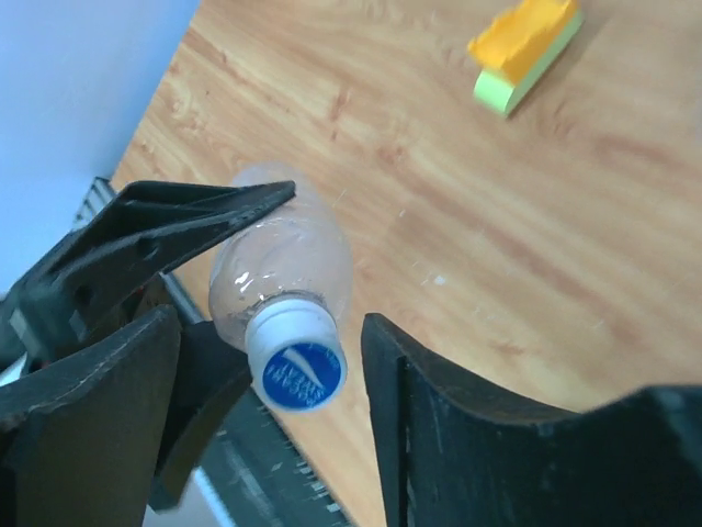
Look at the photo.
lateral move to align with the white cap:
right: 0.009 m
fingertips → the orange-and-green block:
0.288 m
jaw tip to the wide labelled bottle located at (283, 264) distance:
0.032 m
